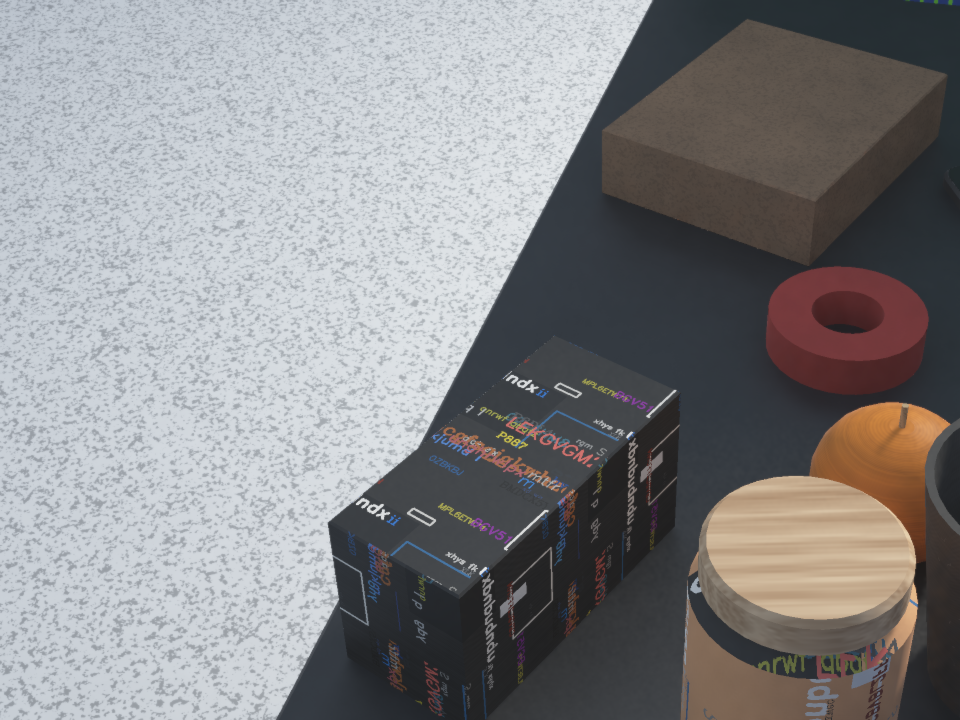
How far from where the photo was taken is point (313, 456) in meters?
1.676

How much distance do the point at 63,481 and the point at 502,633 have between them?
121.0cm

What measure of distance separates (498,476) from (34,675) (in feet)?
3.378

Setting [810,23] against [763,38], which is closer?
[763,38]

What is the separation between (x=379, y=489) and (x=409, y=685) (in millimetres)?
73

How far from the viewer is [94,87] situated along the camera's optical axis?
2344 millimetres

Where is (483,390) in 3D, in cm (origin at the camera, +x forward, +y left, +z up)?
(69.9, -0.2, -1.4)

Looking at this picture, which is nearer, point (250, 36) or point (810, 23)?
point (810, 23)

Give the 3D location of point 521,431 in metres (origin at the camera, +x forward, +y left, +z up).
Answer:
(0.568, -0.015, -0.026)

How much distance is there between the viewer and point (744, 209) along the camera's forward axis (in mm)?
766

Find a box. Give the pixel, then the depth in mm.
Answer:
(506, 528), 530 mm

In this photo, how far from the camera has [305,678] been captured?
575mm

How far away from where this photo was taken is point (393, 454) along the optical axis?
1672 millimetres

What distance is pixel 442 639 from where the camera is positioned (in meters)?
0.528

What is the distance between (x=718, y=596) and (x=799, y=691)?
0.036m

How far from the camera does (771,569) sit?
0.456m

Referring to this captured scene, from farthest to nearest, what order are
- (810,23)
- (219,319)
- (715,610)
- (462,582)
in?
(219,319), (810,23), (462,582), (715,610)

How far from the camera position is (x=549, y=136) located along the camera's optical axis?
85.52 inches
